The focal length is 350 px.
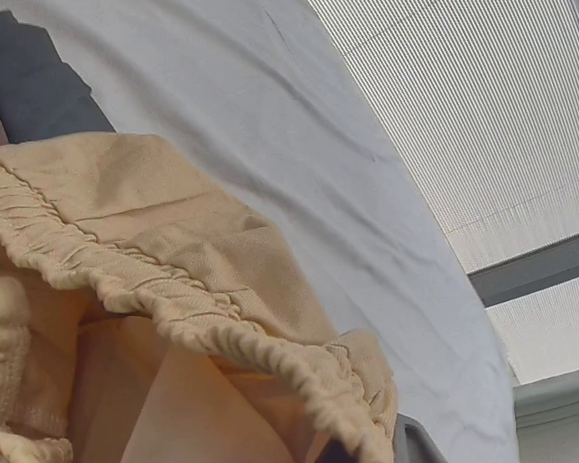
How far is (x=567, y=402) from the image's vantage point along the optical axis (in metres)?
1.29

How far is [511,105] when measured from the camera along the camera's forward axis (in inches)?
37.02

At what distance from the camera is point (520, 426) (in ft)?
4.89

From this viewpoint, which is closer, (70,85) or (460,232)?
(70,85)

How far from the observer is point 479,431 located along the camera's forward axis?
727mm

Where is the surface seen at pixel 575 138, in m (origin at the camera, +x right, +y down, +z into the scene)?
(0.967, -0.336, 0.907)

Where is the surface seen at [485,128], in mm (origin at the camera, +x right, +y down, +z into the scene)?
(649, -359, 1017)

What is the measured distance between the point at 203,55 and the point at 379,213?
0.46m

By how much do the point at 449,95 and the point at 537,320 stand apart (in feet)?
3.47

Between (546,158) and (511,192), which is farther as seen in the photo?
(511,192)

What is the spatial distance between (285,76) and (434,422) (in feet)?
2.27

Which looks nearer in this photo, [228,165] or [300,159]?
[228,165]

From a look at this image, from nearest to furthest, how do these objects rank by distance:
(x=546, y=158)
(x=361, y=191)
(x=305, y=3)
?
(x=361, y=191) → (x=305, y=3) → (x=546, y=158)

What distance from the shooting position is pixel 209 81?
427 mm

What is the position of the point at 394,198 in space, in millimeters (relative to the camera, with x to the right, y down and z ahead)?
(257, -83, 828)

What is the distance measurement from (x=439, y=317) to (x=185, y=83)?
73.3 centimetres

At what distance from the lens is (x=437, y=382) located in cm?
64.1

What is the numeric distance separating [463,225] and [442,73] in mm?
605

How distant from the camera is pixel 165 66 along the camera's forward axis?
37.6 centimetres

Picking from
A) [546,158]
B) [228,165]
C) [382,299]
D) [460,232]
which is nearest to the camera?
[228,165]

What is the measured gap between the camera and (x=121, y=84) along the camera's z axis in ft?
1.06

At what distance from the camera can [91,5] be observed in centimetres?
31.1

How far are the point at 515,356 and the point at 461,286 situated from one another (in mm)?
726
